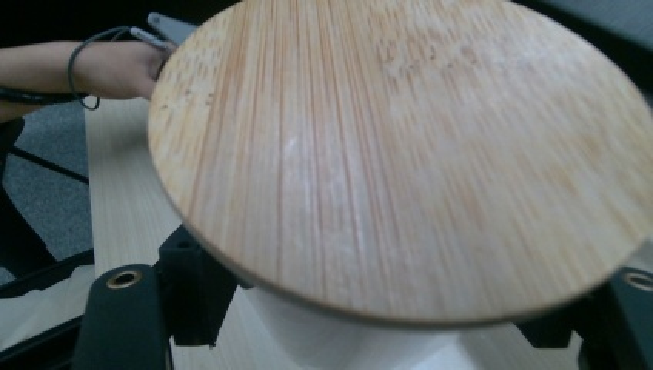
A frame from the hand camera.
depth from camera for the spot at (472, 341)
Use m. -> 0.247 metres
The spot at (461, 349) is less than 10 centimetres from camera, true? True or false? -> false
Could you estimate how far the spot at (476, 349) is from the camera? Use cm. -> 24.4 centimetres
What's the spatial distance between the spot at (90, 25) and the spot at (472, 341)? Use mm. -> 562 millimetres
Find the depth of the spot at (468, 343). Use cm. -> 24.7 centimetres
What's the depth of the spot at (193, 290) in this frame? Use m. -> 0.084 metres
